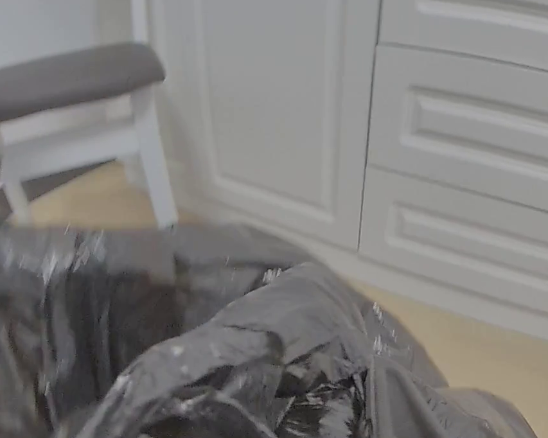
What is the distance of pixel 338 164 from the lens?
529mm

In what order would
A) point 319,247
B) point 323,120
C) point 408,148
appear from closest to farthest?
point 408,148 < point 323,120 < point 319,247

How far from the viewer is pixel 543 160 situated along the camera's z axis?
0.33m

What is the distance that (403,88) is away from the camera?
400mm

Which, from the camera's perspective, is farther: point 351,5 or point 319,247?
point 319,247

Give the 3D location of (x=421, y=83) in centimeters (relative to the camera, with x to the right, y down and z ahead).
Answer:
(18.7, -17.8, 38.2)

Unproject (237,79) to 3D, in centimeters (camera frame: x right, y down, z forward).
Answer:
(-7.2, -24.4, 56.9)

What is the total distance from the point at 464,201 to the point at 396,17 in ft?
0.91

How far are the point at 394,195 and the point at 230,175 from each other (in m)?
0.36

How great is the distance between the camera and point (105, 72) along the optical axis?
0.31 m

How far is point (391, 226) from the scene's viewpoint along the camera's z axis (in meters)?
0.53

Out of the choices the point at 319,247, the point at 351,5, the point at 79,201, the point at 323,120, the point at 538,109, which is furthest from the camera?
the point at 79,201

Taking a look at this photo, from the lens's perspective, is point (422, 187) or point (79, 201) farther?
point (79, 201)

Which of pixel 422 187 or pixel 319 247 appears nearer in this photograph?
pixel 422 187

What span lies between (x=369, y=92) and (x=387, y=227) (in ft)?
0.74

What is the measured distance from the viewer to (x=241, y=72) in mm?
556

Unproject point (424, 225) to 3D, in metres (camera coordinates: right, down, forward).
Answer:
(0.235, 0.013, 0.489)

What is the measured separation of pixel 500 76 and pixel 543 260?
284 mm

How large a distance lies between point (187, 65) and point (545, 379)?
0.87 m

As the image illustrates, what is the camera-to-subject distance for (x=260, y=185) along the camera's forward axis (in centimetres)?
67.0

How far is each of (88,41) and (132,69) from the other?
706mm

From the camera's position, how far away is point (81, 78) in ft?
0.98

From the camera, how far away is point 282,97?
1.733ft
